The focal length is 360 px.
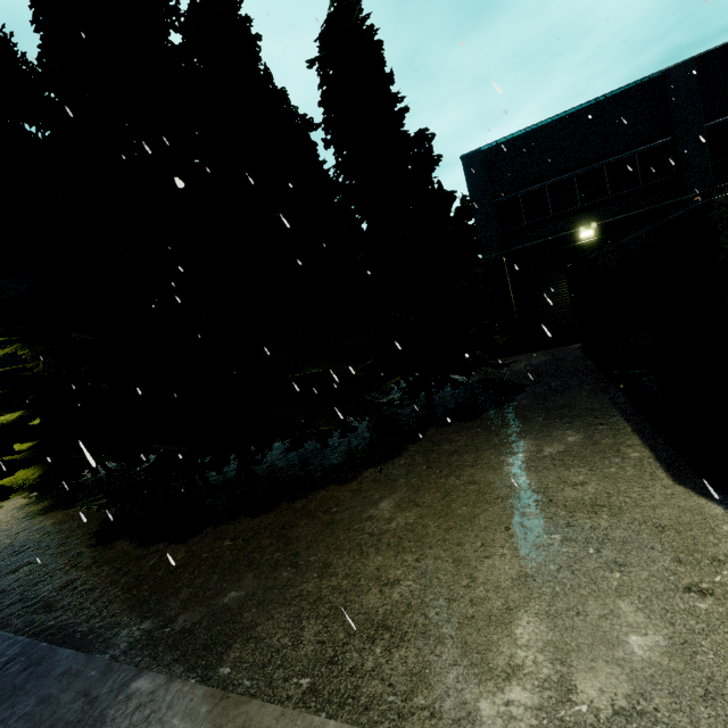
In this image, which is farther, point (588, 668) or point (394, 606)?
point (394, 606)

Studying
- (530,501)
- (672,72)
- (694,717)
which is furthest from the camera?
(672,72)

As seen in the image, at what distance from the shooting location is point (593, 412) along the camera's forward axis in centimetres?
837

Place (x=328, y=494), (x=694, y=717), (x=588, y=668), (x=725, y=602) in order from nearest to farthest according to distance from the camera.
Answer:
1. (x=694, y=717)
2. (x=588, y=668)
3. (x=725, y=602)
4. (x=328, y=494)

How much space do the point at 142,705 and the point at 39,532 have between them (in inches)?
359

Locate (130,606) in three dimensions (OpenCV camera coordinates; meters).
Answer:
(-3.46, 3.60, 5.39)

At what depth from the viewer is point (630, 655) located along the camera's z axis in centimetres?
299

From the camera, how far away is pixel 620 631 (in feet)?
10.5

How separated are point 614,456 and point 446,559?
3641mm

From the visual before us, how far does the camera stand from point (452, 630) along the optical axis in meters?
3.63

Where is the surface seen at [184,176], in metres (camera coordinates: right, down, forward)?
(-5.15, -5.38, 10.47)

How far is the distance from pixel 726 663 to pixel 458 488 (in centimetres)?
383

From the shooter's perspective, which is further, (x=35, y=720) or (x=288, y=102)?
(x=288, y=102)

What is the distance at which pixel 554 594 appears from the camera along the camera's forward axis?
3.76 metres

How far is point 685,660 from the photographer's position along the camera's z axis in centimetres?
285

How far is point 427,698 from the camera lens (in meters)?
3.05

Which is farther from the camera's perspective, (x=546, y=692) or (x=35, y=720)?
(x=35, y=720)

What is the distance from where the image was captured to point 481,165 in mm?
17484

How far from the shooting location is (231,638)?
427 centimetres

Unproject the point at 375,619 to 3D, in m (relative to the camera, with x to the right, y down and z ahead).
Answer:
(0.13, 2.82, 4.02)

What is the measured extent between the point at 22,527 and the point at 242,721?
38.7 feet

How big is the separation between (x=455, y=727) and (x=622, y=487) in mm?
4050

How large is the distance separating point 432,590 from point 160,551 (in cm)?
546
